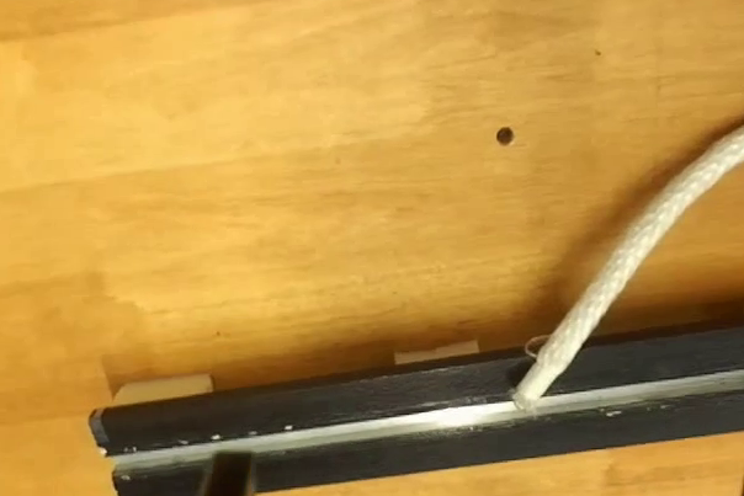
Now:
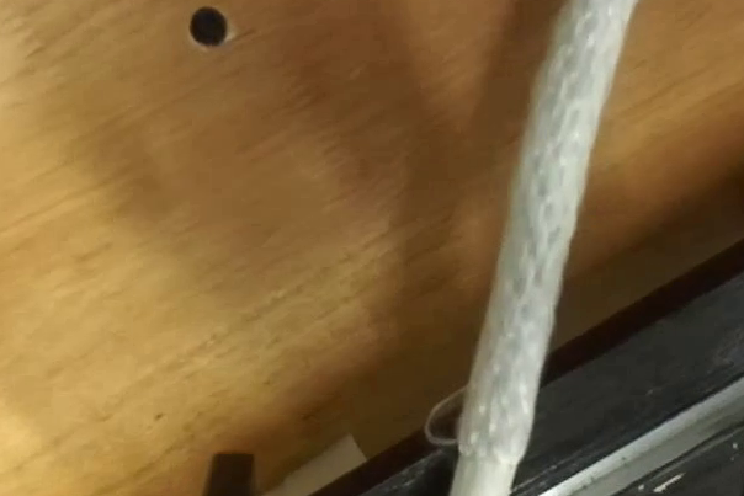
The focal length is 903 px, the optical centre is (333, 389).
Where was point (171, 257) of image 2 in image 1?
[438, 225]
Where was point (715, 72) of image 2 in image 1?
[714, 243]
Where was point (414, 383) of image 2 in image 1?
[517, 327]
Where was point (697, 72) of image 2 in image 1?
[707, 240]
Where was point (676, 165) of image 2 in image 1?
[680, 277]
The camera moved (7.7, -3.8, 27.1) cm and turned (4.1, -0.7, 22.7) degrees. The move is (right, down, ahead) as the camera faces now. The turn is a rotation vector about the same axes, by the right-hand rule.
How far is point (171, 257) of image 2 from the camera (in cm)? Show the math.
Match in image 1: (438, 225)
Lens distortion: small
Corrected for the turn = (438, 225) rotated by (-4.1, 0.7, -22.7) degrees = (389, 260)
Disparity in x = 389 - 171 = 218 px
Pixels from centre = 389 - 333 = 56 px
Depth = (focal length * move right - pixels from centre * move ahead) / disparity = (903 * 7.7 - 56 * 27.1) / 218 = (6953.1 - 1517.6) / 218 = 5435.5 / 218 = 24.9 cm
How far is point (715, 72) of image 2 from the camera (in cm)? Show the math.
Match in image 1: (714, 243)
Lens distortion: small
Corrected for the turn = (714, 243) rotated by (-4.1, 0.7, -22.7) degrees = (648, 171)
Disparity in y = 171 - 72 = 99 px
Pixels from centre = 171 - 389 = -218 px
Depth = (focal length * move down - pixels from centre * move ahead) / disparity = (903 * (-3.8) - (-218) * 27.1) / 99 = (-3431.4 - (-5907.8)) / 99 = 2476.4 / 99 = 25.0 cm
